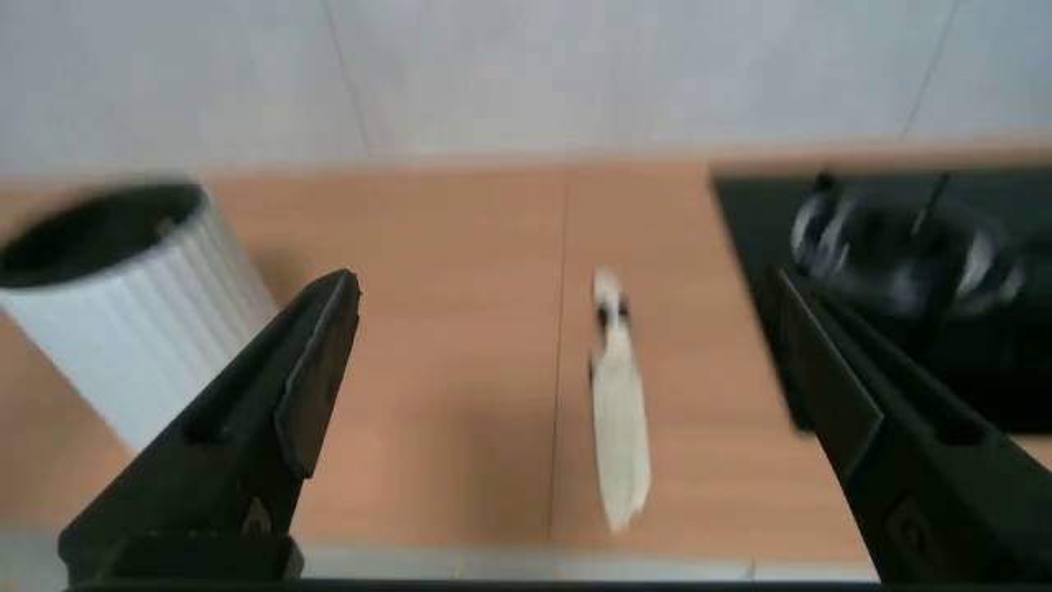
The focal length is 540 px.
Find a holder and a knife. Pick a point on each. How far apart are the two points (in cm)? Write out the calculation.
Holder: at (122, 313), depth ≈ 32.9 cm
Knife: at (617, 410), depth ≈ 45.0 cm
Offset in the image plane ≈ 33.7 cm
Depth offset = 45.0 - 32.9 = 12.1 cm
Straight-line distance = √(offset in the image plane² + depth offset²) = √(33.7² + 12.1²) = 35.8 cm
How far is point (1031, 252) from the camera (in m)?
0.56
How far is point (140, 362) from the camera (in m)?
0.35
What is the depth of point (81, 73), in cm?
79.8
